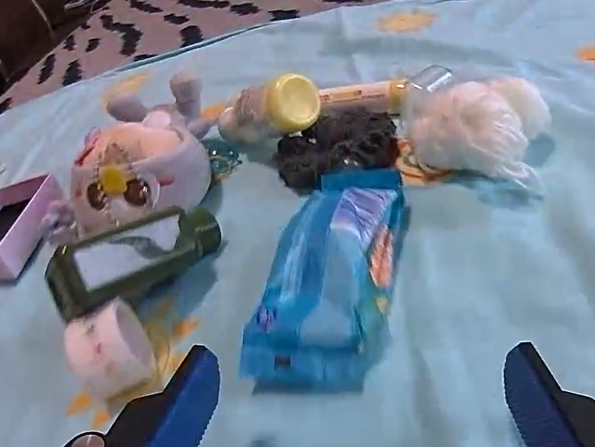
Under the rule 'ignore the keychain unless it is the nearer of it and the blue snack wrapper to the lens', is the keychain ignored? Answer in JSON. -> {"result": "yes"}
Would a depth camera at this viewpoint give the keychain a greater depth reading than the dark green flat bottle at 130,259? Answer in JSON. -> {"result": "yes"}
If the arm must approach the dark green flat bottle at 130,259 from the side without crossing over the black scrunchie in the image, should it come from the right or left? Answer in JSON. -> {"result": "left"}
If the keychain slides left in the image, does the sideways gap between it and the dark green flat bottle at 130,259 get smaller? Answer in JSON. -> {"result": "yes"}
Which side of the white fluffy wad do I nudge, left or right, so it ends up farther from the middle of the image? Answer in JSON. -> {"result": "left"}
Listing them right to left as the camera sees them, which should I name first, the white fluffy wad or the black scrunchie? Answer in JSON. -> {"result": "the white fluffy wad"}
